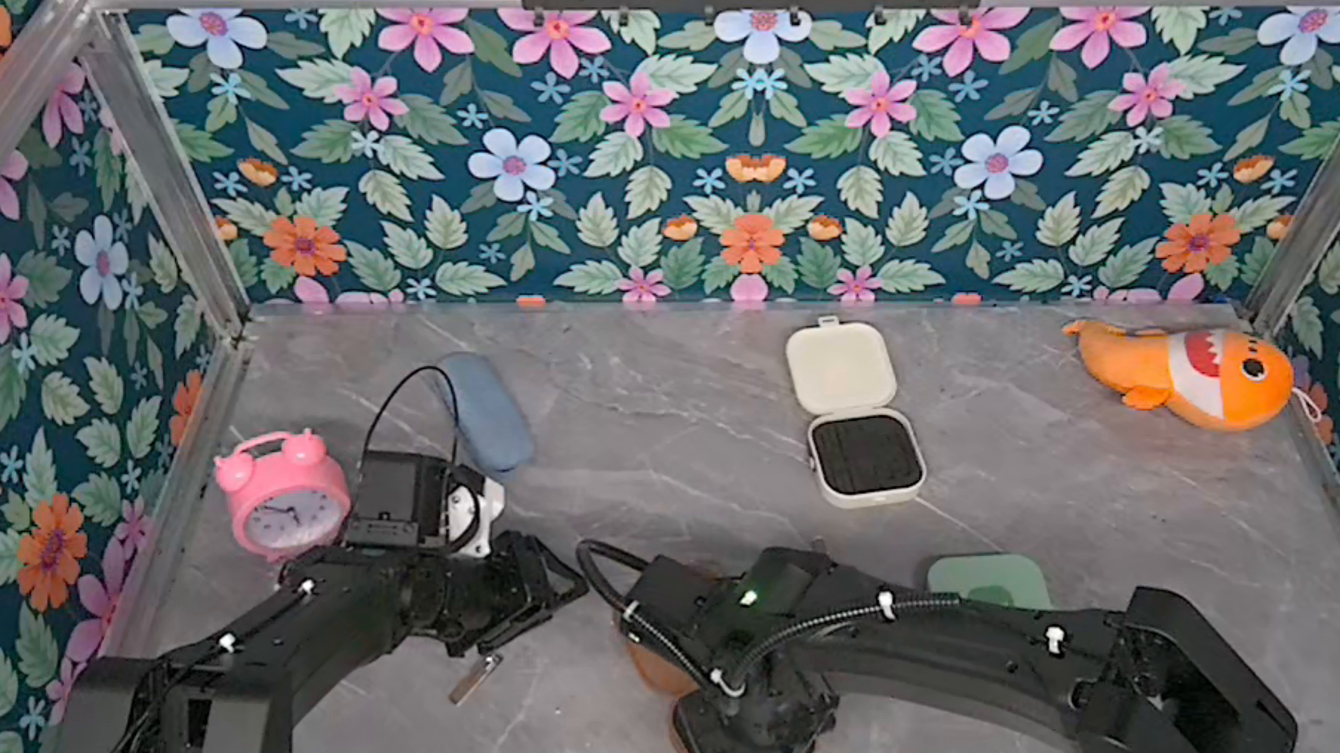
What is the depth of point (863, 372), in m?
1.156
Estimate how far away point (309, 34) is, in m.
1.002
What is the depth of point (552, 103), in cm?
106.5
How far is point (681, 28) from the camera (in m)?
1.004
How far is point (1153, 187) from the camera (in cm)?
114.5
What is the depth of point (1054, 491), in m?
1.085
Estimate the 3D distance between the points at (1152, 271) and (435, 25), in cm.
81.5
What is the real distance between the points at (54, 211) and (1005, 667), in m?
0.885
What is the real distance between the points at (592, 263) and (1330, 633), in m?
0.816
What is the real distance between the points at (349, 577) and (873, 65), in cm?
68.5
